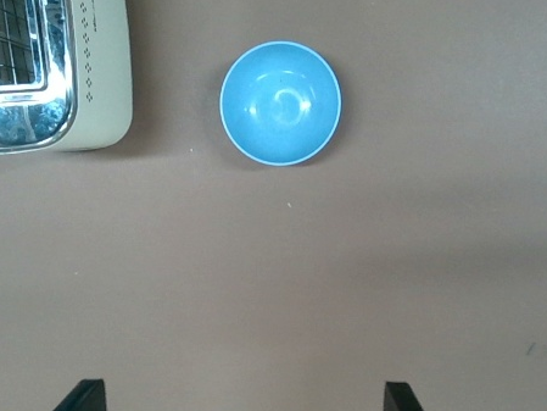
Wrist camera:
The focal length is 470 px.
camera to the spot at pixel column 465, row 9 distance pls 56.4 cm
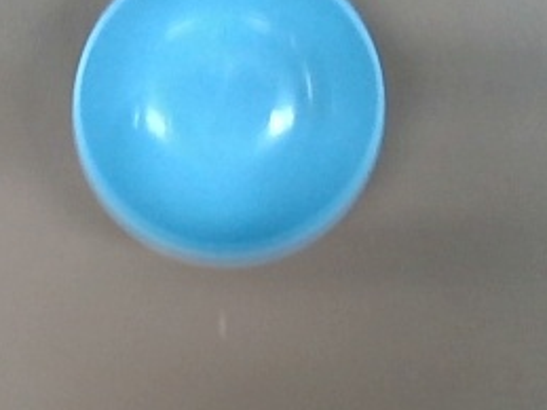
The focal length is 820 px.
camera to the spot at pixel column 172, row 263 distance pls 42.4 cm
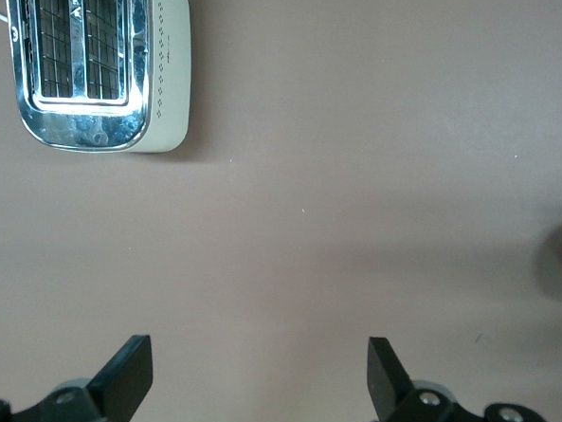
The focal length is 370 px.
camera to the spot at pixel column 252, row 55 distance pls 56.4 cm
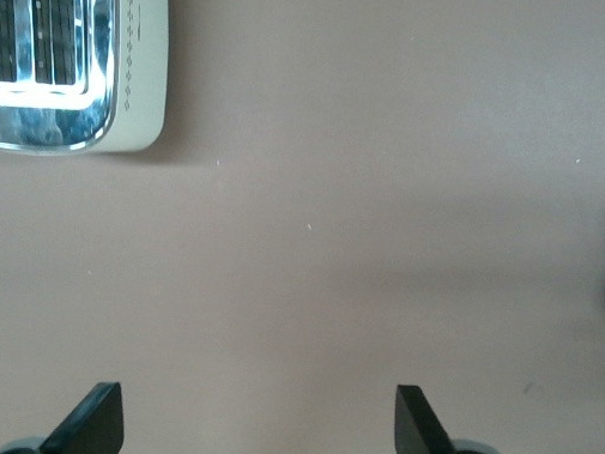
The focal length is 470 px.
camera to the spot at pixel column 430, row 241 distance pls 60.2 cm
